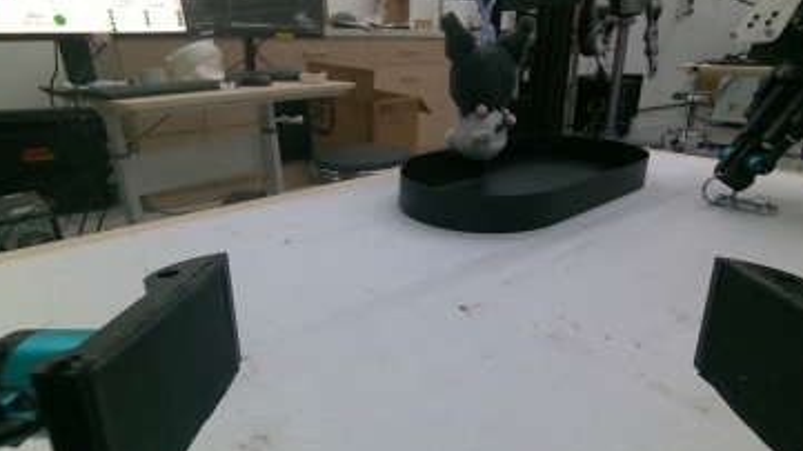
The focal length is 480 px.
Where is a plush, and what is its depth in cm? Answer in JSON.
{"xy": [486, 61], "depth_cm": 44.3}
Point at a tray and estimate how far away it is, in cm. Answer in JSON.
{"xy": [452, 196], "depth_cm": 36.3}
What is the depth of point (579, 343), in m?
0.23
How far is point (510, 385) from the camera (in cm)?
20.4
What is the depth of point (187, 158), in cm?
177.3
